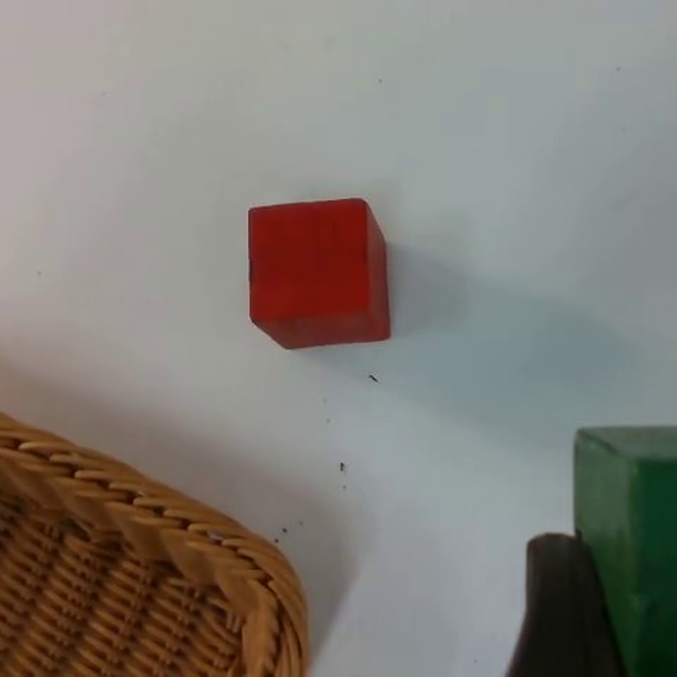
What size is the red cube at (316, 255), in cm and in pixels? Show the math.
Physical size ≈ 6.3 cm
Edges: (313, 202), (321, 344)
Apparent size = √((321 - 313)² + (344 - 202)²) = 142 px
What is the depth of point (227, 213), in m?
0.41
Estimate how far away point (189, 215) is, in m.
0.41
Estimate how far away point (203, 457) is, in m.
0.38
